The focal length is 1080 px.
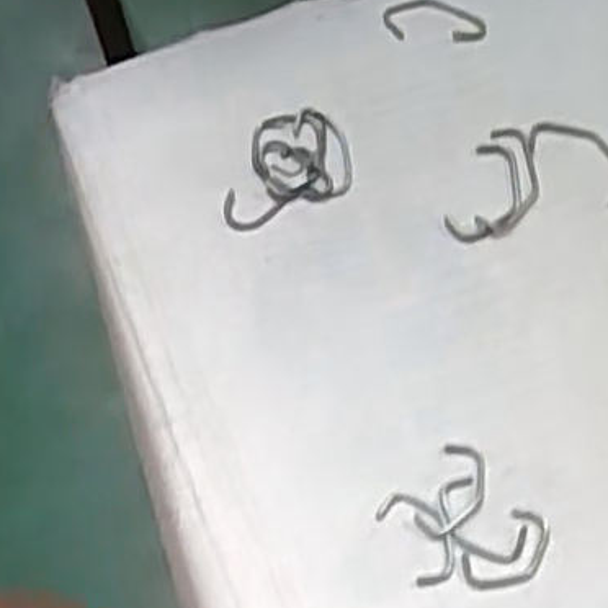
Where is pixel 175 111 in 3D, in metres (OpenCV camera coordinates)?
(-0.046, -0.069, 0.395)

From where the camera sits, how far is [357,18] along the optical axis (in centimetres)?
41.0

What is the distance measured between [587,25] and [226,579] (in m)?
0.237

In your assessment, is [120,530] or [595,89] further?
[120,530]

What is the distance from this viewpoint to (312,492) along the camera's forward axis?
0.333 m

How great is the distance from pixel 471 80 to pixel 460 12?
0.096 feet

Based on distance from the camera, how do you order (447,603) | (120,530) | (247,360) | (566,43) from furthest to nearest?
1. (120,530)
2. (566,43)
3. (247,360)
4. (447,603)

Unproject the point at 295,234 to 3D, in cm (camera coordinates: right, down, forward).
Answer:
(-0.3, -2.4, 37.8)

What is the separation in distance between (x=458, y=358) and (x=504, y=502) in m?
0.050

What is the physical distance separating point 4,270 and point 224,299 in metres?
1.090

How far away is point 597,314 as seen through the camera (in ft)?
1.162

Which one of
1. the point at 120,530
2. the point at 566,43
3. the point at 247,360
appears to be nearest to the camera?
the point at 247,360

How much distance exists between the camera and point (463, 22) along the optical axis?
0.405 m

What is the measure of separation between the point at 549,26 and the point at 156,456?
0.213 meters

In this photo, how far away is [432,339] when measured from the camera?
0.353m

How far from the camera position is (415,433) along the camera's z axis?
338 millimetres

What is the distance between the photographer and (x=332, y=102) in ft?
1.305

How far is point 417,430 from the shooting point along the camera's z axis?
33.9 cm

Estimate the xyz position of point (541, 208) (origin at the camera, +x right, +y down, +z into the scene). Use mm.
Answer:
(83, -33, 374)

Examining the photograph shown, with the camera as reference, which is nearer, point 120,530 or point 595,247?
point 595,247

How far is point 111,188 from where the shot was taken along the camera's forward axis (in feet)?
1.268

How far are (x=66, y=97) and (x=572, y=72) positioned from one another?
0.186 m
